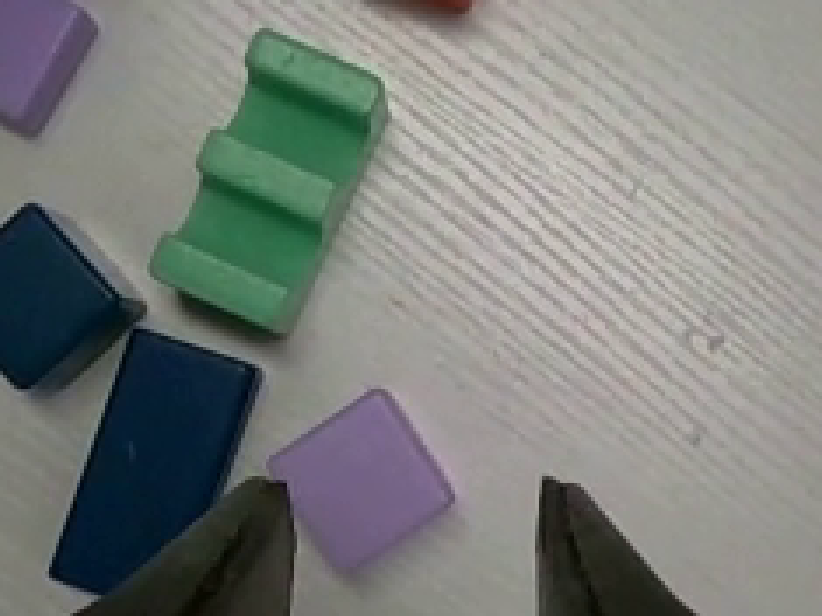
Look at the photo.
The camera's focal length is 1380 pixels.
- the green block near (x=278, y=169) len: 6 centimetres
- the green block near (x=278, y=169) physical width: 3 centimetres
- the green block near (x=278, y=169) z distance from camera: 29 centimetres
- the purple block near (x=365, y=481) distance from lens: 29 centimetres
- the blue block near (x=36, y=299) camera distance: 29 centimetres
